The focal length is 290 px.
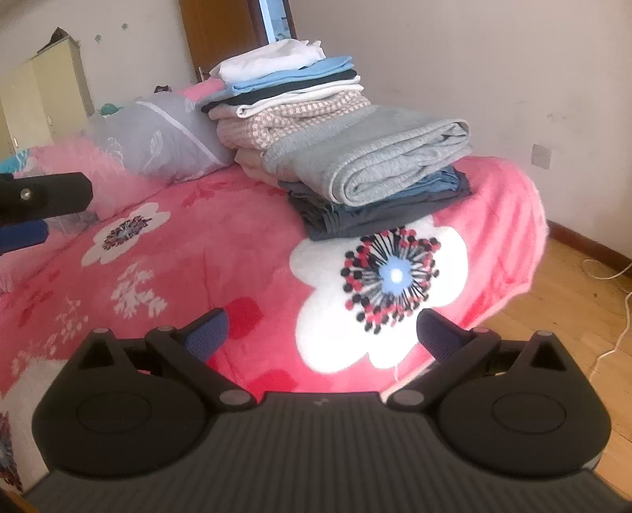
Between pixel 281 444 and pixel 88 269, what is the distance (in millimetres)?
586

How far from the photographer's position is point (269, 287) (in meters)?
0.27

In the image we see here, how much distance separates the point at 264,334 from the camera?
23.6cm

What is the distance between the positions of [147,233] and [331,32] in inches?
65.40

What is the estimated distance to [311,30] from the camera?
62.02 inches

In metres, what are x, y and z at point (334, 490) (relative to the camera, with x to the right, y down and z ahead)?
(0.002, 0.037, 0.034)

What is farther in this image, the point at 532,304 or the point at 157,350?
the point at 532,304

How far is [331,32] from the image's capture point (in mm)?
1459

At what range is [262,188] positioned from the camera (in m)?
0.52

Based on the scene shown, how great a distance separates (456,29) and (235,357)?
136.3 cm

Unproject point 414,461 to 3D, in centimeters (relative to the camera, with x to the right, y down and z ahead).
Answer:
(1.6, 3.6, 3.9)

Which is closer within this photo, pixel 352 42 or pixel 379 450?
pixel 379 450

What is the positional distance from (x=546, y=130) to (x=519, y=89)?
186 millimetres

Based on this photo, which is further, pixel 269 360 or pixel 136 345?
pixel 269 360

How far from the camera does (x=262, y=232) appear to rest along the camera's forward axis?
0.37 meters

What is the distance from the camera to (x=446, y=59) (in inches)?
40.18

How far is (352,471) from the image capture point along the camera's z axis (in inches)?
1.51
